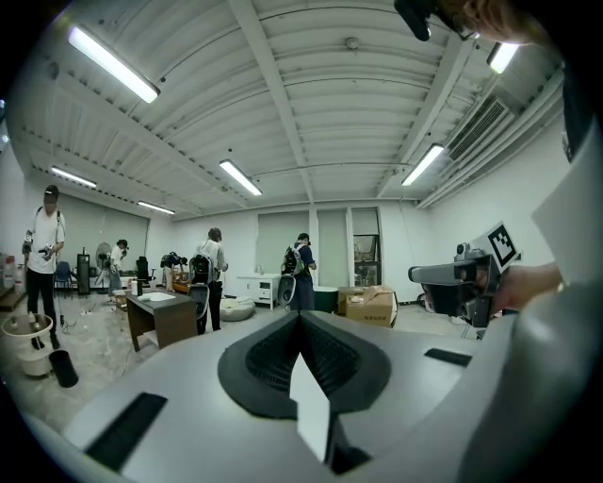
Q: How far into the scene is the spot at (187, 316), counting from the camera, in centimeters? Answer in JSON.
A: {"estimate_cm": 109.3}
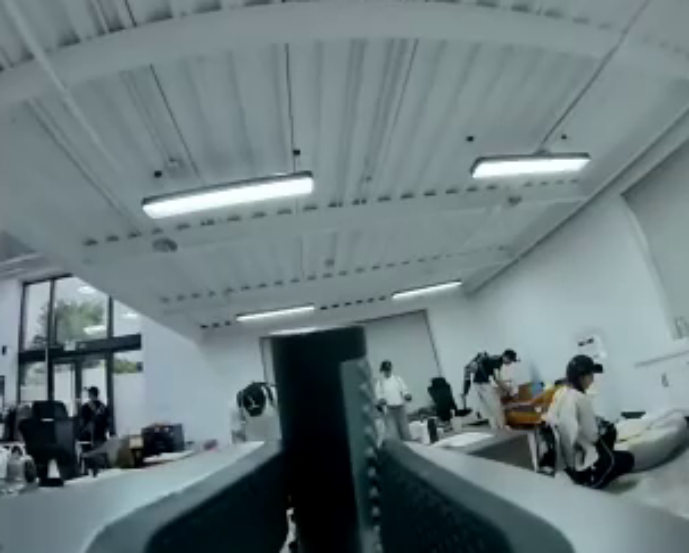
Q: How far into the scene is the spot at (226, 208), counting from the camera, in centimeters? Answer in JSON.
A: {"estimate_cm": 287.1}
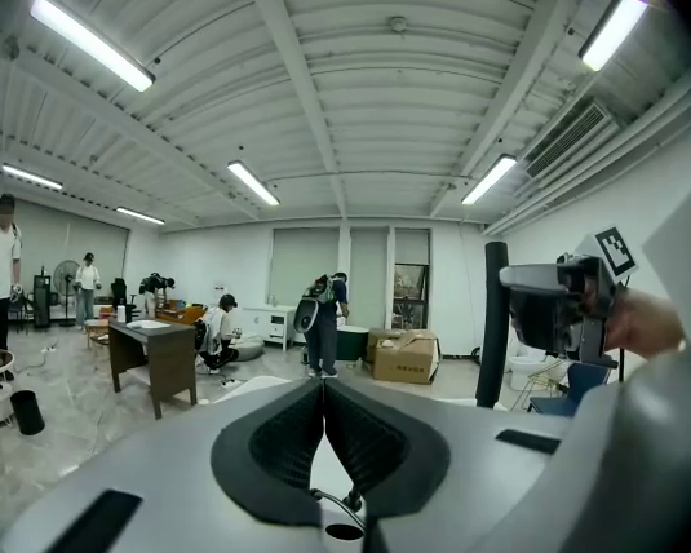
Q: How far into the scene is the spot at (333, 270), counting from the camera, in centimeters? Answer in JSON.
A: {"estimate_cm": 407.7}
